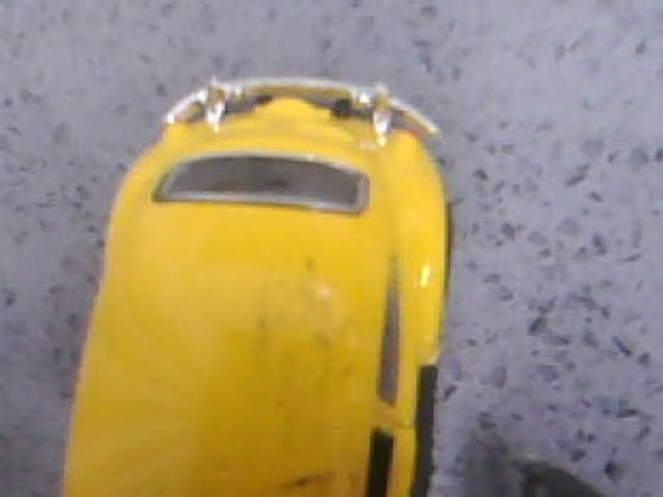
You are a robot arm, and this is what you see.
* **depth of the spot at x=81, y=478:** 11.6 cm
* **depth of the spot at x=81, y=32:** 17.1 cm
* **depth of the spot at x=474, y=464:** 14.6 cm
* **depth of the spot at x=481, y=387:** 14.9 cm
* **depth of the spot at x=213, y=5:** 17.1 cm
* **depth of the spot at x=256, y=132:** 13.5 cm
